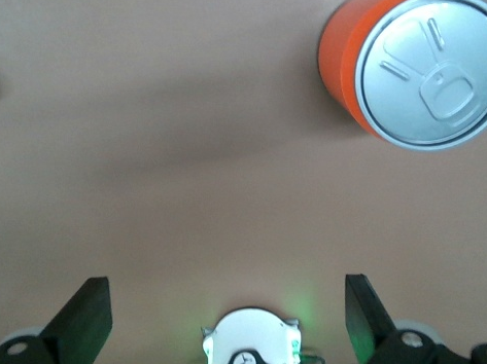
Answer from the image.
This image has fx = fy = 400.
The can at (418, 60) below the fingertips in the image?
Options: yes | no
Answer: no
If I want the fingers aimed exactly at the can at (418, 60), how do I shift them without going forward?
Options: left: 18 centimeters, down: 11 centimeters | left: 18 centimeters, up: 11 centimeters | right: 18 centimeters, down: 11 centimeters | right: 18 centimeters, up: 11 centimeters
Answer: right: 18 centimeters, up: 11 centimeters
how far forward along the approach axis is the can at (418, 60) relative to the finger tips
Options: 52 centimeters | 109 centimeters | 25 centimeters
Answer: 25 centimeters
